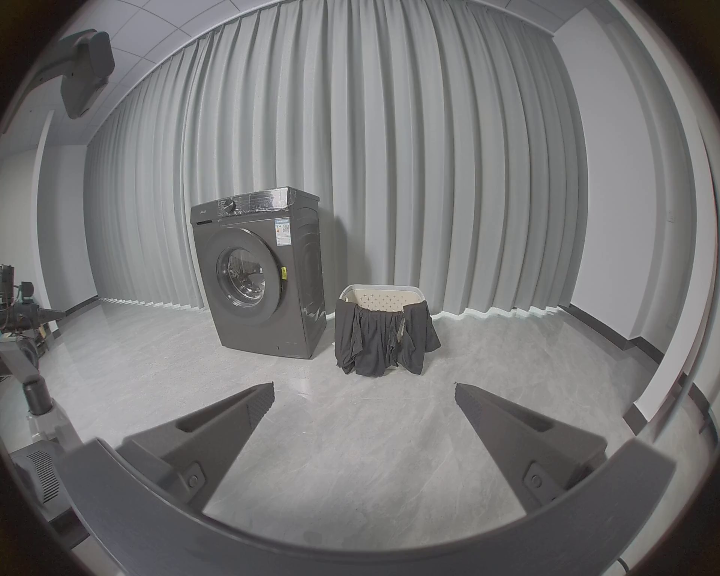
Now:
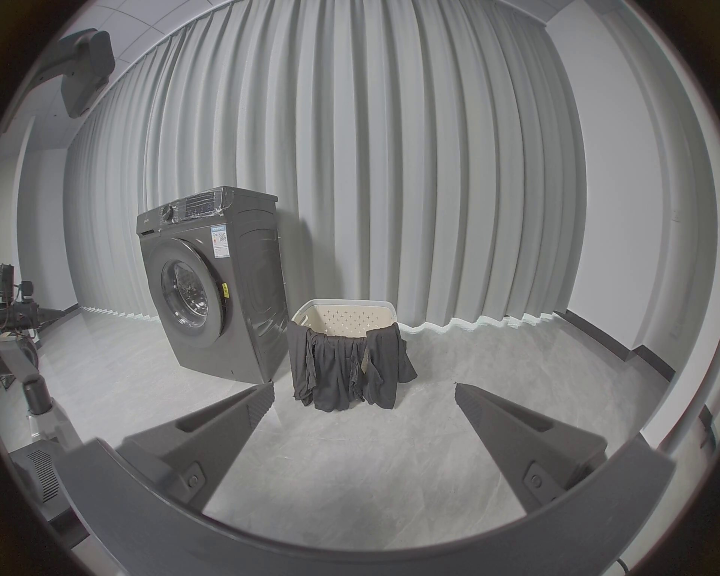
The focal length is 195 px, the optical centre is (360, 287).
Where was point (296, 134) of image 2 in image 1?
[332, 142]
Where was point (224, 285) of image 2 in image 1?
[283, 268]
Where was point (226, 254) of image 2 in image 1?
[288, 243]
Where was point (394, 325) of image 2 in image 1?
[424, 302]
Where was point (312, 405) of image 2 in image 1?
[353, 372]
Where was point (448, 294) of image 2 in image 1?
[463, 285]
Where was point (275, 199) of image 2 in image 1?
[317, 199]
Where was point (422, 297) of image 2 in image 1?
[440, 288]
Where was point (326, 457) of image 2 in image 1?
[369, 412]
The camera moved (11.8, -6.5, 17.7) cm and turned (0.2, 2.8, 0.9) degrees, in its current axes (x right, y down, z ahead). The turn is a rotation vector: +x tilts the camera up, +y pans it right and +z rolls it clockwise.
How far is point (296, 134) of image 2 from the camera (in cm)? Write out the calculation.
In image 1: (332, 142)
Lens distortion: too large to triangulate
Estimated depth ≈ 94.3 cm
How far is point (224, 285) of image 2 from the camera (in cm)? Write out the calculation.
In image 1: (283, 268)
Lens distortion: too large to triangulate
Estimated depth ≈ 62.4 cm
